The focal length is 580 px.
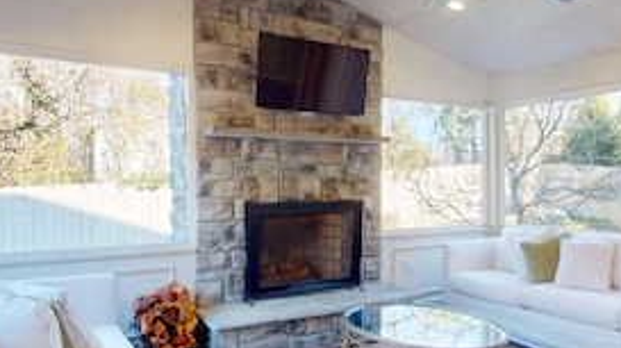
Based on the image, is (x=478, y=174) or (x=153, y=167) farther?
(x=478, y=174)

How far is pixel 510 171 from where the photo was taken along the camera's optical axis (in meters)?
5.89

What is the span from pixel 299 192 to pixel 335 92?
93cm

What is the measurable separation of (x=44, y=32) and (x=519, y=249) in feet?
12.5

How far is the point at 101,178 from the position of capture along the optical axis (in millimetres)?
4613

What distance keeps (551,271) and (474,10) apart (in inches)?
89.5

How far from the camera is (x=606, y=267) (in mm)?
4032

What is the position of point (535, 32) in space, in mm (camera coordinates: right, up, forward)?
(1947, 1224, 4717)

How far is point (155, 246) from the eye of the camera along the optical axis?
15.5ft

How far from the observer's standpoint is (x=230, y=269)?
194 inches

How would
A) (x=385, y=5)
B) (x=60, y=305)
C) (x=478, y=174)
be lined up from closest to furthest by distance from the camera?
1. (x=60, y=305)
2. (x=385, y=5)
3. (x=478, y=174)

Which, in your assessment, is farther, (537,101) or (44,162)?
(537,101)

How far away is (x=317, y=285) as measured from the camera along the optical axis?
203 inches

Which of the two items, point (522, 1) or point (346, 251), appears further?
point (346, 251)

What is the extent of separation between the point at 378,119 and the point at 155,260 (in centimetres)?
224

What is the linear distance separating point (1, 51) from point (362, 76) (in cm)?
259

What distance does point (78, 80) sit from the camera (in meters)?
4.57

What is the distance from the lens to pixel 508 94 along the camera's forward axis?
5794 mm

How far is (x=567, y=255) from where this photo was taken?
14.0ft

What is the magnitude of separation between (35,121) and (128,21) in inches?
37.2

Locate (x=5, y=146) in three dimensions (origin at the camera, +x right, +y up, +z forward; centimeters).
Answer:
(-187, 16, 434)

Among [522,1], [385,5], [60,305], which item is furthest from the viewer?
[385,5]

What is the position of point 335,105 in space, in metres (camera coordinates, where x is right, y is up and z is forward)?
(0.27, 0.60, 5.22)
